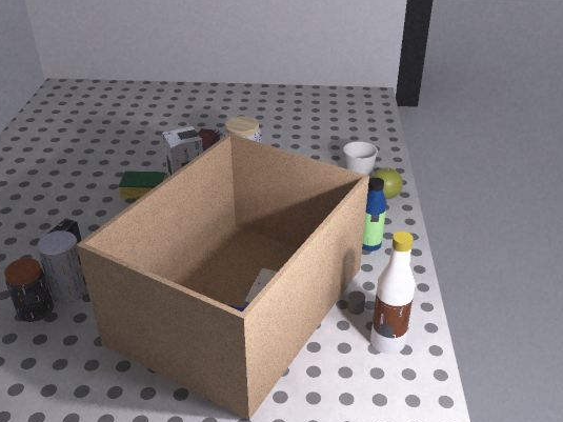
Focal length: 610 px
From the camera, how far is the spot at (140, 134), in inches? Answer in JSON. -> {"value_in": 65.2}
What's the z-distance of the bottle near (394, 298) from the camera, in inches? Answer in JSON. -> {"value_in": 37.9}
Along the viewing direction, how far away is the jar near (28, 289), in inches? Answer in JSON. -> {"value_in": 41.7}
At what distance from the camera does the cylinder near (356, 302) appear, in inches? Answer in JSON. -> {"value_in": 43.2}
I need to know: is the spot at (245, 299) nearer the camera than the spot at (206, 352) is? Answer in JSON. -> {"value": false}
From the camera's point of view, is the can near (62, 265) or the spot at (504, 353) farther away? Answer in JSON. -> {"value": "spot at (504, 353)"}
